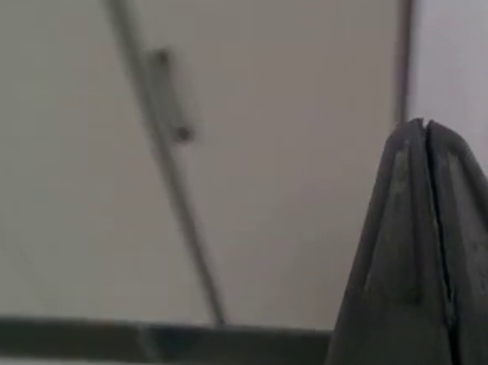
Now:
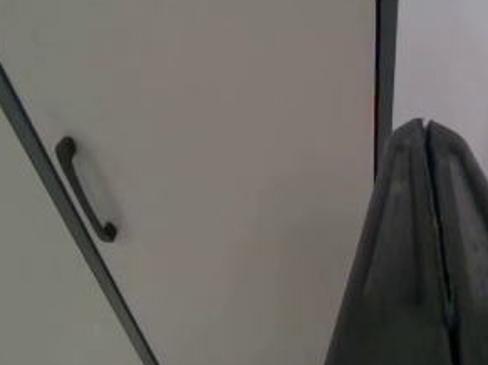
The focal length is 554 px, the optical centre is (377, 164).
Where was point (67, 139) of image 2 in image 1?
[161, 52]
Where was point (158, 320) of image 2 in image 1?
[212, 224]
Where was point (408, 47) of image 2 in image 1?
[426, 6]
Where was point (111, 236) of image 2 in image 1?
[184, 139]
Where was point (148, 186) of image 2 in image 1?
[217, 95]
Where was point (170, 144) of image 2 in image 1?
[238, 57]
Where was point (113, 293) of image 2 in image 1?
[177, 196]
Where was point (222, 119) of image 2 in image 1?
[280, 35]
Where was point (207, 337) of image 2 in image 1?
[251, 241]
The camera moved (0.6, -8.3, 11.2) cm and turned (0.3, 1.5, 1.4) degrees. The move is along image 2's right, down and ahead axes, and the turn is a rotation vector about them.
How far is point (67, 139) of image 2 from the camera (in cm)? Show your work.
Same point in image 1: (161, 52)
Lens distortion: small
Corrected for the turn = (161, 52) rotated by (-0.3, -1.5, -1.4) degrees = (142, 59)
Shift in y = 59 - 139 = -80 px
Pixels from centre = 59 - 164 = -105 px
Depth = (focal length * move down - pixels from centre * move ahead) / shift = (554 * (-8.3) - (-105) * 11.2) / (-80) = (-4598.2 - (-1176)) / (-80) = -3422.2 / (-80) = 42.8 cm
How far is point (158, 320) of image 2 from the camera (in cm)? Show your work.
Same point in image 1: (212, 224)
Lens distortion: small
Corrected for the turn = (212, 224) rotated by (-0.3, -1.5, -1.4) degrees = (198, 232)
Shift in y = 232 - 320 = -88 px
Pixels from centre = 232 - 164 = 68 px
Depth = (focal length * move down - pixels from centre * move ahead) / shift = (554 * (-8.3) - 68 * 11.2) / (-88) = (-4598.2 - 761.6) / (-88) = -5359.8 / (-88) = 60.9 cm
